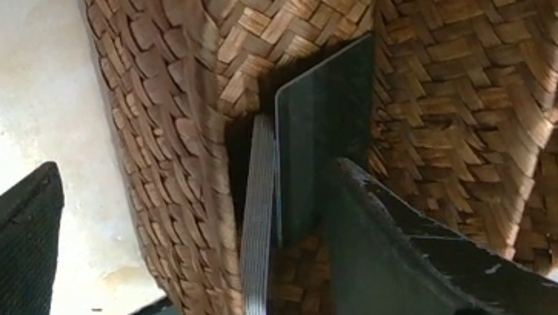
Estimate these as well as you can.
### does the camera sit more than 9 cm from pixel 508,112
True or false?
true

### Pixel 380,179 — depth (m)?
0.302 m

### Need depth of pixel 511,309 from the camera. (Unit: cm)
7.5 cm

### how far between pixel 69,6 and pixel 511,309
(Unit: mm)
152 mm

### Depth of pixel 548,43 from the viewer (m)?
0.194 m

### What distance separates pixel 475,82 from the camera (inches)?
8.9 in

